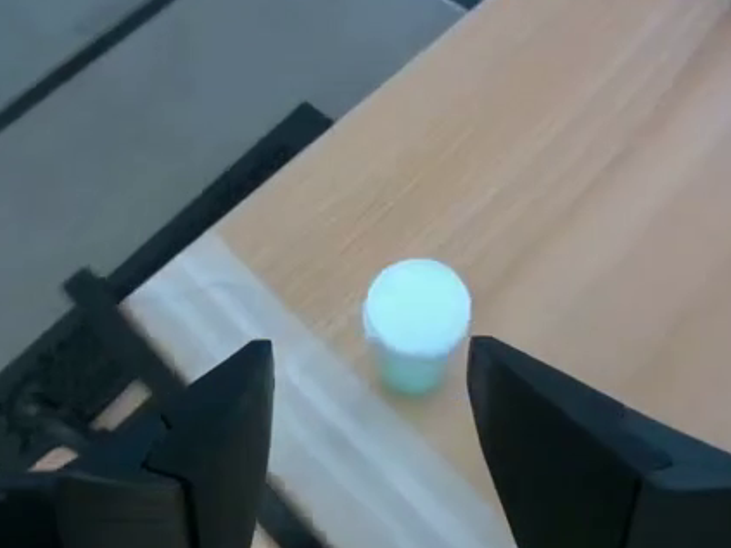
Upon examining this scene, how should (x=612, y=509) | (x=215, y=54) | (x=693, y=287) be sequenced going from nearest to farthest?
(x=612, y=509)
(x=693, y=287)
(x=215, y=54)

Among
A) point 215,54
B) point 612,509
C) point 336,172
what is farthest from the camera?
point 215,54

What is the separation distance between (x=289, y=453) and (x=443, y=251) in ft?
0.301

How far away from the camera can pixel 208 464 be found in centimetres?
6.4

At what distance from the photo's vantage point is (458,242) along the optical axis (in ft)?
0.706

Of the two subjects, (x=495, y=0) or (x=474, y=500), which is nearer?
(x=474, y=500)

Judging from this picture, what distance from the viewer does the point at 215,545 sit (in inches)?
2.68

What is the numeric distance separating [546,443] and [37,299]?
149.0 cm

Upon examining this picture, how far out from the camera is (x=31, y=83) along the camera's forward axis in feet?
5.208

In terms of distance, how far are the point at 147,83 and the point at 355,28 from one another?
619 mm

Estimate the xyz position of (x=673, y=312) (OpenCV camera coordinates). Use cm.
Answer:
(10.5, 1.3, 20.1)

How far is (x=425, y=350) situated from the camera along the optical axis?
138 mm

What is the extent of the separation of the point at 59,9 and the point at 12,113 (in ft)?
1.366

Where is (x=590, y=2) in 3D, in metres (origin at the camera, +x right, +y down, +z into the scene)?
(0.102, -0.124, 0.262)

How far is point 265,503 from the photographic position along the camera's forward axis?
185 mm

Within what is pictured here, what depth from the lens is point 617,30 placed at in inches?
10.01

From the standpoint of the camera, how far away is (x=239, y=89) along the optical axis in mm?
1531

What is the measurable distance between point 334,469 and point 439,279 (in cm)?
8.0

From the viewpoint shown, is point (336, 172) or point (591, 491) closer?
point (591, 491)

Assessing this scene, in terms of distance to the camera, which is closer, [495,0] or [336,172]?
[336,172]

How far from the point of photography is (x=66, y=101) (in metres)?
1.551

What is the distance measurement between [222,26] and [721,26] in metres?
1.622

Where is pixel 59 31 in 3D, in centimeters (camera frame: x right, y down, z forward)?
(-96.3, -76.2, 166.4)
